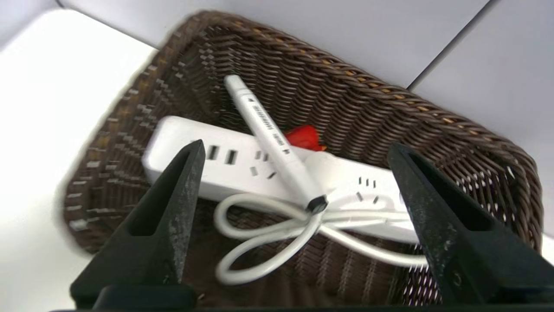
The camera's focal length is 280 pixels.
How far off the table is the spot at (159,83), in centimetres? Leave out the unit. 10.3
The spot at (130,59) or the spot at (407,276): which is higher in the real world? spot at (407,276)
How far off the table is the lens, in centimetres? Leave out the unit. 28.3
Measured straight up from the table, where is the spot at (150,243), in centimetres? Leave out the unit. 20.6
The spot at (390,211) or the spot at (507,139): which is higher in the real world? spot at (507,139)
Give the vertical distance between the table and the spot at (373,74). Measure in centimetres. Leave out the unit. 10.8
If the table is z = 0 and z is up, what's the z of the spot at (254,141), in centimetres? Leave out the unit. 8.3
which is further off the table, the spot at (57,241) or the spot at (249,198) spot at (249,198)
